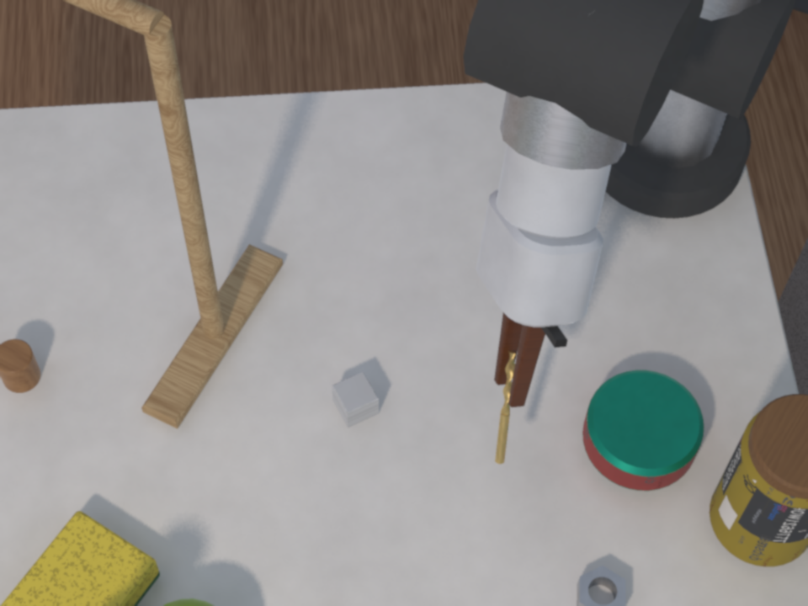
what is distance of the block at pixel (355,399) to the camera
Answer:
113.0 cm
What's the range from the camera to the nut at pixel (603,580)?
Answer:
108.1 cm
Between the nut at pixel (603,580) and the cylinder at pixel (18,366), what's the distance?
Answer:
44.9 cm
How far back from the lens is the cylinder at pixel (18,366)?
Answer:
112.8 cm
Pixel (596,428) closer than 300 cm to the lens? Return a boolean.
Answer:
true
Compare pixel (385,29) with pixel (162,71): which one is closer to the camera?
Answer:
pixel (162,71)
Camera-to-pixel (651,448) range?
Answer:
110.5 cm
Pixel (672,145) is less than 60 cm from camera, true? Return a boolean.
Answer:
false
